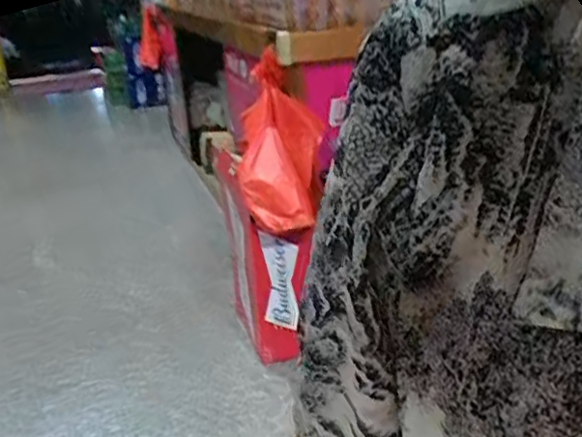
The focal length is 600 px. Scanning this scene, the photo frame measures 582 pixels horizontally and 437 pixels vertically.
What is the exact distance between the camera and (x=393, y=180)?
0.226 m

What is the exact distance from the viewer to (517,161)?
0.214 m

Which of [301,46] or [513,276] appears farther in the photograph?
[301,46]

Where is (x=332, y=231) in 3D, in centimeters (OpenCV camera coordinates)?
(1.9, 0.6, 27.5)

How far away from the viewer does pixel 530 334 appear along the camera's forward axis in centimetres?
20.8

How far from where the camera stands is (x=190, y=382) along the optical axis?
1.188 meters

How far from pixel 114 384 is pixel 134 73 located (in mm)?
1011

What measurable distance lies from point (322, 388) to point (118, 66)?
163.7 cm

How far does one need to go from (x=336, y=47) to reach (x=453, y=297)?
0.926 m

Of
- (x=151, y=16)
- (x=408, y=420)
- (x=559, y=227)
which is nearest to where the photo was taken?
(x=559, y=227)

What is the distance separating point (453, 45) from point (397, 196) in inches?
2.31

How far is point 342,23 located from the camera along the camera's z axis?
1.091 metres

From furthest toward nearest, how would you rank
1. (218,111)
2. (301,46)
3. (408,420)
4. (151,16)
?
1. (218,111)
2. (151,16)
3. (301,46)
4. (408,420)

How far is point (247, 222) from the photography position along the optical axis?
112.6cm

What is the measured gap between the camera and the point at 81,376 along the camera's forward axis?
1181 millimetres

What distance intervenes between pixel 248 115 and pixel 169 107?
3.210ft

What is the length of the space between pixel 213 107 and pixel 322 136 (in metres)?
0.799

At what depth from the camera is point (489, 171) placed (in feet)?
0.724

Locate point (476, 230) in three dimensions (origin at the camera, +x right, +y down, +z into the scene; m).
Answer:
(0.069, 0.005, 0.225)

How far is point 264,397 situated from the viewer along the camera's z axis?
3.750 feet

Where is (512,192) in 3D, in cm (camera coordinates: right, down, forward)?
(7.9, -0.9, 21.4)
